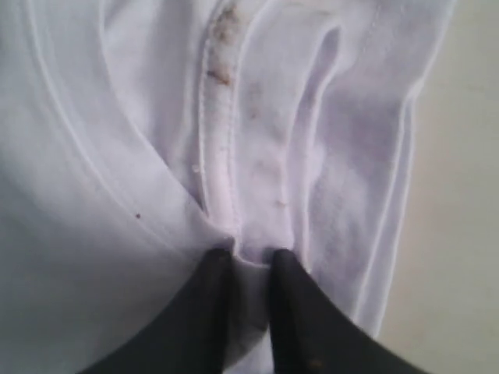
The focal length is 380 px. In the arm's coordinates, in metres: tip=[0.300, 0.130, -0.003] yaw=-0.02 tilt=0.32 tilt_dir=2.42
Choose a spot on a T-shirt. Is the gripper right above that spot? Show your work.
T-shirt: at (249, 257)
Going straight down, the gripper lands at: (246, 273)
Offset right in the picture ≈ 0.003 m
Offset up in the picture ≈ 0.010 m
Picture right, in the arm's axes = (cos(yaw), sin(yaw)) = (cos(-0.02), sin(-0.02)) = (1.000, -0.020)
Picture up, in the arm's axes = (-sin(yaw), cos(yaw)) = (0.020, 1.000)
Move = offset right × picture right + offset up × picture up = 0.003 × (1.000, -0.020) + 0.010 × (0.020, 1.000) = (0.003, 0.010) m
Goal = tip + move = (0.300, 0.130) + (0.003, 0.010) = (0.303, 0.140) m
Distance to move = √(0.003² + 0.010²) = 0.010 m
Lined up (within 0.02 m)? 0.010 < 0.02, so yes
